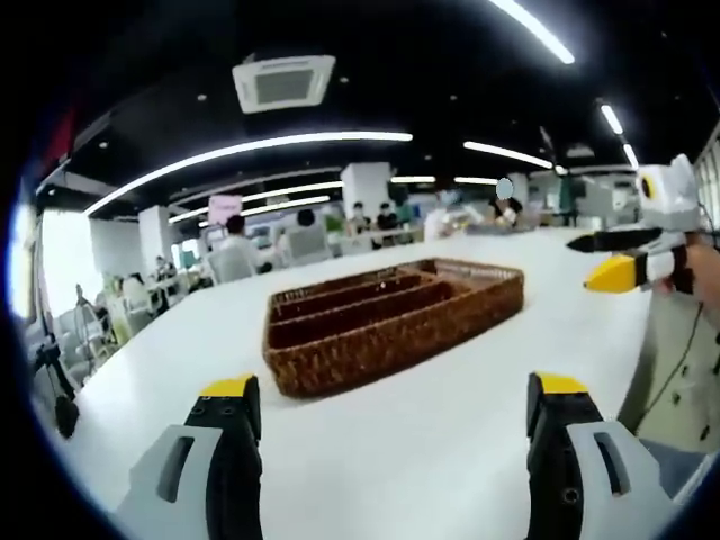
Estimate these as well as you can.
> Give the depth of the white table @ (x=450, y=428) relative to the camera. (Unit: cm)
~13.9 cm
> Need depth of the spot at pixel (x=295, y=306) from the camera. (Unit: cm)
~33.8 cm
> Does the wicker basket @ (x=394, y=322) fall at a range of less than 34 cm from the camera? Answer yes or no.
Yes
